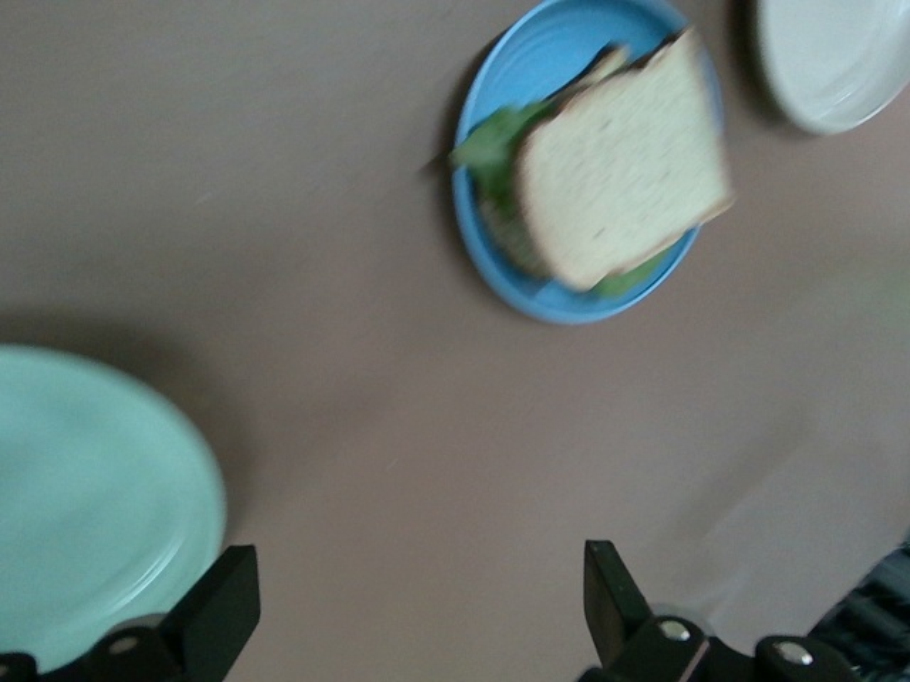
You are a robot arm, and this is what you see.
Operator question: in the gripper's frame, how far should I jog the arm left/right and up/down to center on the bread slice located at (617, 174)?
Move the gripper 100 mm right and 147 mm up.
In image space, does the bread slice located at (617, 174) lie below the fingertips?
Nope.
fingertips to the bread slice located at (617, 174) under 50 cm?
yep
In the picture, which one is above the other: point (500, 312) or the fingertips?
Point (500, 312) appears above the fingertips in the picture.
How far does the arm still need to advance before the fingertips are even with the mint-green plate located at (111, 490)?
Close to 132 mm.
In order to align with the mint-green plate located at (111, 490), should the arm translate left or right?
Left, that's it.
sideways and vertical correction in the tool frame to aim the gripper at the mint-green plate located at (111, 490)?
It's 180 mm left and 28 mm down.
